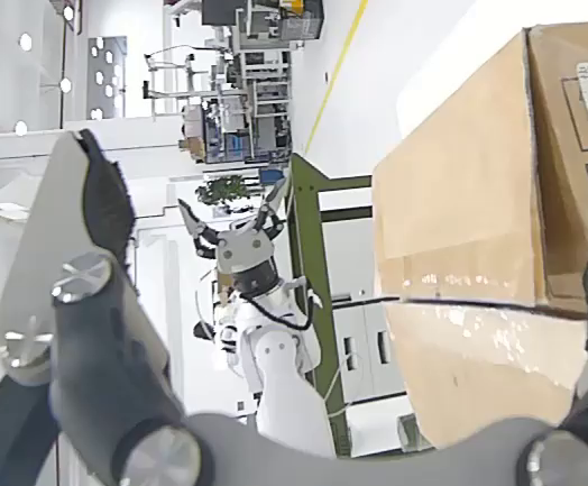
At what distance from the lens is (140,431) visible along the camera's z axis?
0.240 feet

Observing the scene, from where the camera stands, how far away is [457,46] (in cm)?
64.7

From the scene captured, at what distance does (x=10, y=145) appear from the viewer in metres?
5.949

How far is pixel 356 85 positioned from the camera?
12.170 ft

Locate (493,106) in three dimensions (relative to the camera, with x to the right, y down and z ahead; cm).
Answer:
(9.7, -6.6, 25.4)

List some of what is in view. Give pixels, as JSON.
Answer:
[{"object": "box", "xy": [460, 217]}]

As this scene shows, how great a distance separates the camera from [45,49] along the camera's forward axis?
6.758m

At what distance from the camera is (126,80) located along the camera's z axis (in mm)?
6834

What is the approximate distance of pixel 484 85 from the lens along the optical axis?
0.263m

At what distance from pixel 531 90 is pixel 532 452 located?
0.628 ft

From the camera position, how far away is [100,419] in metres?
0.075

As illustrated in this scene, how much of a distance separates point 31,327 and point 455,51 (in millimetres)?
665

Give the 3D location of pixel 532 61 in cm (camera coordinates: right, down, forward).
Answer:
(10.0, -7.5, 20.9)

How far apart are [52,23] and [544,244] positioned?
303.89 inches
